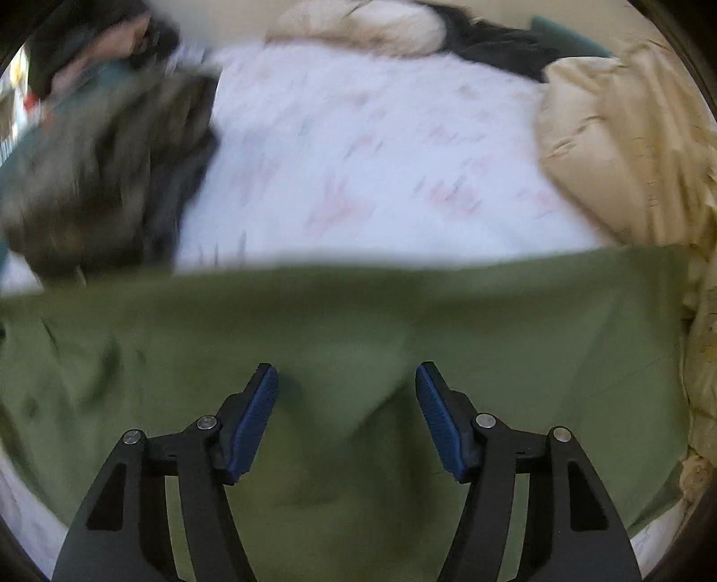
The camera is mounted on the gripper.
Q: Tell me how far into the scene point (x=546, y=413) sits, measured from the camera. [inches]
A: Approximately 5.1 inches
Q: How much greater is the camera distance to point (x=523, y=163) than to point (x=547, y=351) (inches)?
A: Approximately 3.9 inches
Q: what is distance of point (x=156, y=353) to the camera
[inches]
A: Approximately 5.7 inches
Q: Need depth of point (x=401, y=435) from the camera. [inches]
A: Approximately 5.1 inches
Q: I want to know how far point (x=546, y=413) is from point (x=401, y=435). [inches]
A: Approximately 3.8 inches
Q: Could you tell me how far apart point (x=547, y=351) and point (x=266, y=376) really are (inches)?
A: Approximately 6.6 inches
